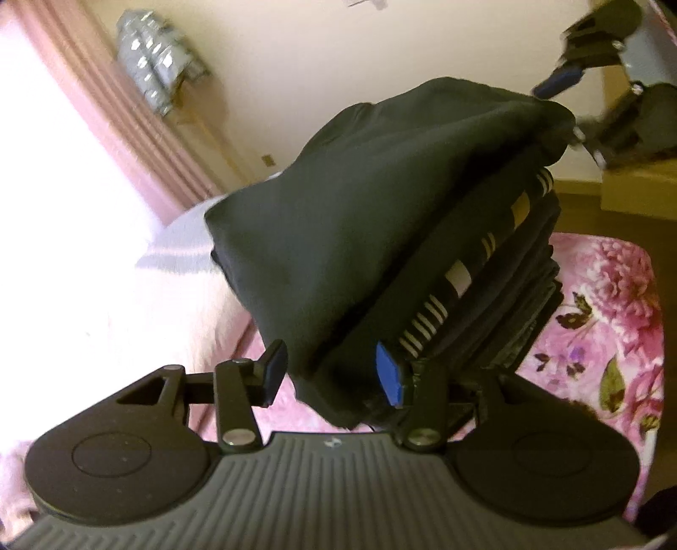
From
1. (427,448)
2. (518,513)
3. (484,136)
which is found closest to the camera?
(518,513)

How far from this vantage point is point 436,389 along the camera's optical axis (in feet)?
0.274

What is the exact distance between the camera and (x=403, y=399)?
92mm

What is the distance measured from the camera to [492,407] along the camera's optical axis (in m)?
0.069

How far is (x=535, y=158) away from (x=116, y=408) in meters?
0.248

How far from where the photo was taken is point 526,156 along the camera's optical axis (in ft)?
0.559

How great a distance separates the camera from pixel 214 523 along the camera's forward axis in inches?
1.45

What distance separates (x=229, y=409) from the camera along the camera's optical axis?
74 millimetres

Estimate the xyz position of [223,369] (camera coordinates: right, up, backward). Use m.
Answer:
(-0.036, -0.030, -0.097)

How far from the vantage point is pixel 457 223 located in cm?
16.9

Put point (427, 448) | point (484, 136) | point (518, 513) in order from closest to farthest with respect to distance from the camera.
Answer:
point (518, 513)
point (427, 448)
point (484, 136)

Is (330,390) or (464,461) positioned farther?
(330,390)

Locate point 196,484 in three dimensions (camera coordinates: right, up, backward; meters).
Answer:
(-0.025, -0.037, -0.044)

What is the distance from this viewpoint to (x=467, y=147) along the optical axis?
155 mm

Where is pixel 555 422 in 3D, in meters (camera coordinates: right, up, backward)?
(0.052, -0.034, -0.055)

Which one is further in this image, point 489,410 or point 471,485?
point 489,410

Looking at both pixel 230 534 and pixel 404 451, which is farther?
pixel 404 451

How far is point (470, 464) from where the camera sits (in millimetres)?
49

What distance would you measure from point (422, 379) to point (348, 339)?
8.2 centimetres

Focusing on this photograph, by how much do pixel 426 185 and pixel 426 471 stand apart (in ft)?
0.468

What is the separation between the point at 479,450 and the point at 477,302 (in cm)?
19.0

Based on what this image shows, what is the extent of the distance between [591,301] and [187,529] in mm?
451

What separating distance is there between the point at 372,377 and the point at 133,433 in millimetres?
138
